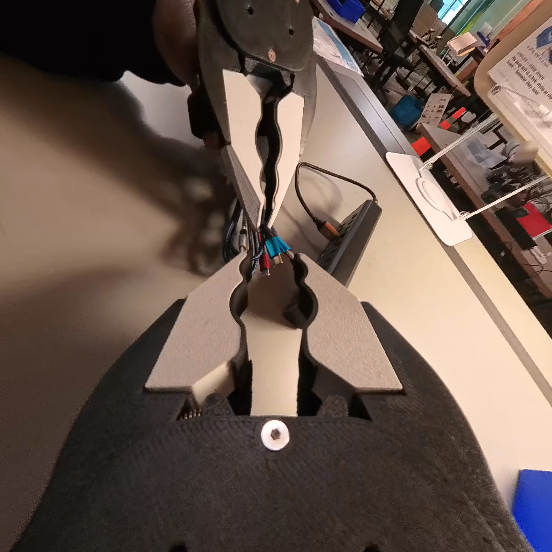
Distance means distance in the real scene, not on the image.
### Length of the straight line joining the spot at pixel column 125, row 180 and the spot at pixel column 415, row 44? Reply in plain English.
I'd say 4397 millimeters.

### Estimate depth: the spot at pixel column 521, row 31. Reply in plain English.
It's about 385 millimeters away.

### From where this photo was taken, how far away is the spot at pixel column 415, row 44? Reply in plain English.
It's roughly 2941 millimeters from the lens.

### How far off is the spot at pixel column 305, row 110 from the spot at pixel column 521, row 31? Reply in plain English.
They're about 519 millimeters apart.

### Range to the spot at pixel column 152, row 62? Reply in plain English.
It's 195 millimeters away.

### Judging from the image, how far is the spot at pixel column 145, row 187 from the spot at pixel column 152, row 62? Reply in plain English.
103 millimeters or so.

